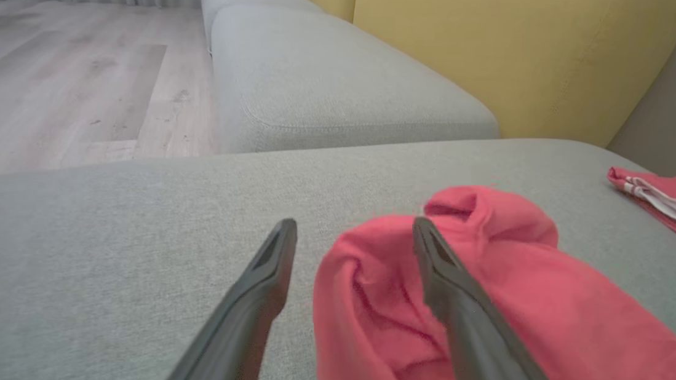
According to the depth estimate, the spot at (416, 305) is 11.0cm from the camera.
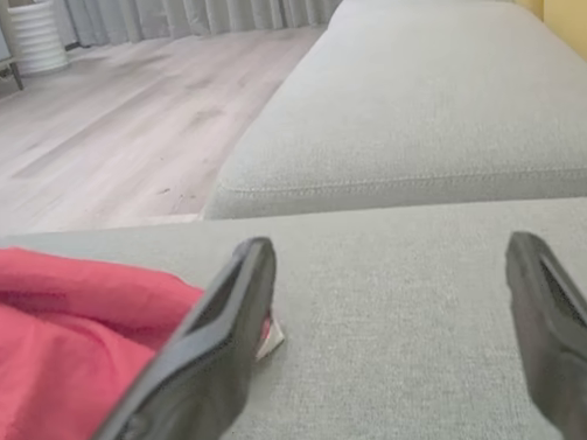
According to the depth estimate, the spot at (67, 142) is 213.3cm from the camera.
